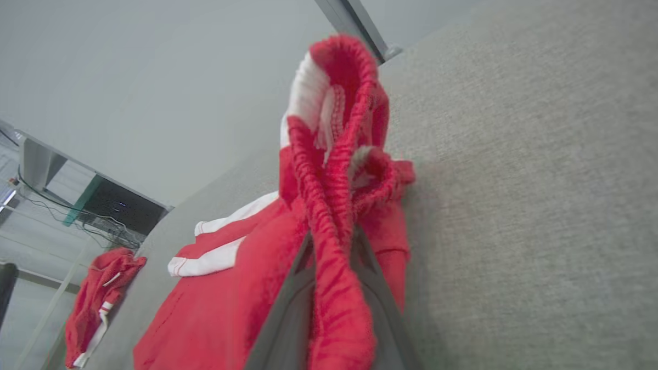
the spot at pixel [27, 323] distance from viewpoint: 69.7 in
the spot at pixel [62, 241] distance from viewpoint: 83.9 in
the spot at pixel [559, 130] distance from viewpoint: 4.6 in
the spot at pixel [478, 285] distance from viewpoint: 4.0 in
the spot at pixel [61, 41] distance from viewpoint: 24.5 in
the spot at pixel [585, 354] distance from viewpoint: 2.8 in
